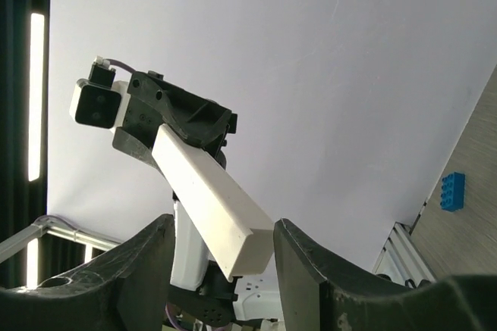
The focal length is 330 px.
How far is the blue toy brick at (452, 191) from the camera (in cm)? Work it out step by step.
True size ~ 6.9 cm
Edge pixels: (451, 211), (454, 173)
Size in pixels = sqrt((454 - 451)**2 + (211 - 173)**2) = 38 px
Distance from the camera = focal length * true size / size in pixels = 330 * 6.9 / 38 = 59.9 cm
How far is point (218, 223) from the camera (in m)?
0.171
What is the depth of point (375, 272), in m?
0.828
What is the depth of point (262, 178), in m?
0.813
